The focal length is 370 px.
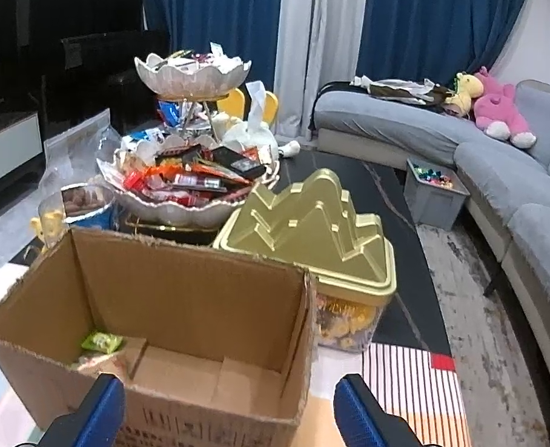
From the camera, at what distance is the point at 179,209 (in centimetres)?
47.5

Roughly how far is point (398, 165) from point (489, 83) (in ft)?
3.63

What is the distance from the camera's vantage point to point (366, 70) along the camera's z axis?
8.065ft

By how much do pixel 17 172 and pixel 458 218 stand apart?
2.16 meters

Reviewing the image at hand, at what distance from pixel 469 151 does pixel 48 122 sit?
6.619 feet

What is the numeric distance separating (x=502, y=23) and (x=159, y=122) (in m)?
2.66

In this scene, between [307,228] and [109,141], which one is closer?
[307,228]

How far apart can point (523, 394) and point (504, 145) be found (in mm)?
1445

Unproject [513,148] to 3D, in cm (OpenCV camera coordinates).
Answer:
(136.4, -47.0, 179.4)

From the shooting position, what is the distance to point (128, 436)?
8.98 inches

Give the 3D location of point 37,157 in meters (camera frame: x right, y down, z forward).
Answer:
(-1.131, -0.363, 1.532)

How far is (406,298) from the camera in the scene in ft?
1.79

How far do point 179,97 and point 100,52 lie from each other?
1491 mm

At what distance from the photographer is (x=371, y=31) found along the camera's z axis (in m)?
2.32

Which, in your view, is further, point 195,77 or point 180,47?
point 180,47

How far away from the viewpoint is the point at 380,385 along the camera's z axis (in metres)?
0.40

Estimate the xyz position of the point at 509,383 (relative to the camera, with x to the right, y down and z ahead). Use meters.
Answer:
(0.728, 0.443, 0.892)

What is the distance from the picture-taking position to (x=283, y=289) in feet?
1.06

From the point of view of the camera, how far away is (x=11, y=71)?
142.7 centimetres

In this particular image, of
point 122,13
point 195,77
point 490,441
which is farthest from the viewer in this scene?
point 122,13

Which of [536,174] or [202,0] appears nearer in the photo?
[536,174]

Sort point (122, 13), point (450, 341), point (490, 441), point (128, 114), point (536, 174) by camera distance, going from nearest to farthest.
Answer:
1. point (490, 441)
2. point (450, 341)
3. point (536, 174)
4. point (128, 114)
5. point (122, 13)

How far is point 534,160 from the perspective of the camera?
1.78 m
